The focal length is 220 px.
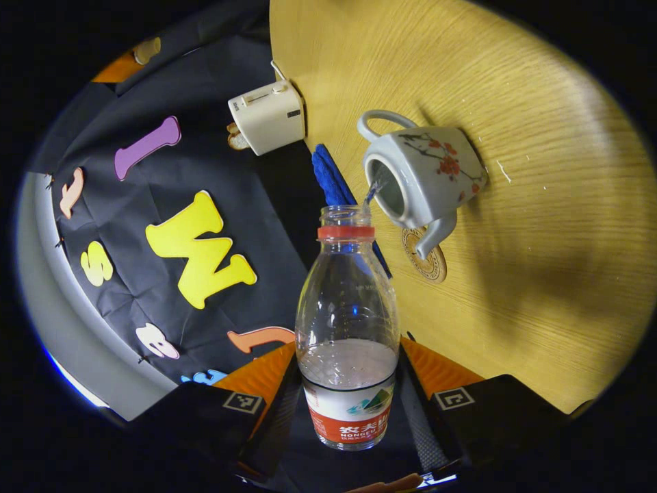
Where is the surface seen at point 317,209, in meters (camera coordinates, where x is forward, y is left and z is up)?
(0.579, 0.029, 0.111)

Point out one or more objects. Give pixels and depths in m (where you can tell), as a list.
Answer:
- water bottle (347, 321)
- coaster (425, 253): 0.112 m
- open teapot (424, 174): 0.078 m

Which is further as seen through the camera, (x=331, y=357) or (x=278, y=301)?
(x=278, y=301)

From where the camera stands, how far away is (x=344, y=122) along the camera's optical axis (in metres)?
0.249

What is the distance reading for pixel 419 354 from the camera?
0.325 ft

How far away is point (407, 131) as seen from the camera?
81 mm

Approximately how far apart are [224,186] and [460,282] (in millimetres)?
605

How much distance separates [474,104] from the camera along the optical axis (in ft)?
0.216

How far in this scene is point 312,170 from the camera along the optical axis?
571mm

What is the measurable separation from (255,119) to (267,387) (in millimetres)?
466

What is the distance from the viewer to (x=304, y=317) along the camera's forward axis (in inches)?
3.77

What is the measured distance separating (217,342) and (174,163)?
0.693 m

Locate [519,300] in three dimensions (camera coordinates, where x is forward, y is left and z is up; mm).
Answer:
(101, -128, -42)

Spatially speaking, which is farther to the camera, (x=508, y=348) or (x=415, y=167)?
(x=508, y=348)

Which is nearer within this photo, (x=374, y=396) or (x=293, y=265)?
(x=374, y=396)

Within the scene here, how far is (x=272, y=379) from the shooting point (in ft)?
0.276

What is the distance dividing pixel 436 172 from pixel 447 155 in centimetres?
1.4

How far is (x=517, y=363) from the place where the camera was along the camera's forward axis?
0.363 feet
